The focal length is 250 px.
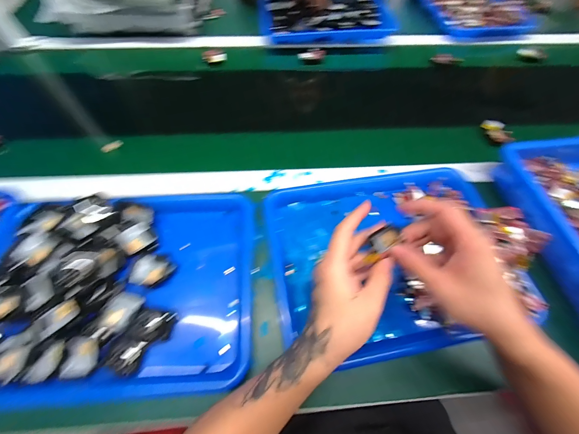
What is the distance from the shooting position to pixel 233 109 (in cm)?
100.5

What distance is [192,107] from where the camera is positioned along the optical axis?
37.87 inches

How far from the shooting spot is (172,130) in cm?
96.7

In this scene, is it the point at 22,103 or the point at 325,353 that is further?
the point at 22,103

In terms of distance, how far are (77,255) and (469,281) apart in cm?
43.1

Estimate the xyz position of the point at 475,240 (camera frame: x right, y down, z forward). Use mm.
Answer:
(169, 22, 227)

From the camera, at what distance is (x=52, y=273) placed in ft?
0.99

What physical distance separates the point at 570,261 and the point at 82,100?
1161mm

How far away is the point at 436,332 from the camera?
11.51 inches

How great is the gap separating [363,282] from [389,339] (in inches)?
5.13

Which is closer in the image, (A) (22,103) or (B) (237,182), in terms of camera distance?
(B) (237,182)

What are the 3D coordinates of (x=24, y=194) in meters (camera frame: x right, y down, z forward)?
(-0.391, -0.033, 0.369)

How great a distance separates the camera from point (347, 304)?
0.23 meters

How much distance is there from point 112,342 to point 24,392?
0.290ft

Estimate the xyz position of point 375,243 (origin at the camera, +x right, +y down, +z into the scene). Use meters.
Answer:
(0.093, 0.028, 0.269)

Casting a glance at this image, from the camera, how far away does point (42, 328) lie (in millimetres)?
288

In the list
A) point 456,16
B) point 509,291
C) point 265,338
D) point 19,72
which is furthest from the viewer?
point 456,16

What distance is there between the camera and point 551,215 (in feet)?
1.11

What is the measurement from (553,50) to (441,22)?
399mm

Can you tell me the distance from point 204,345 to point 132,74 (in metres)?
0.75

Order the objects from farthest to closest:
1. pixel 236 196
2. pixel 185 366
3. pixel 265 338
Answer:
pixel 236 196, pixel 265 338, pixel 185 366

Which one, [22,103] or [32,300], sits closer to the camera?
[32,300]

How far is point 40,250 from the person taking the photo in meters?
0.31
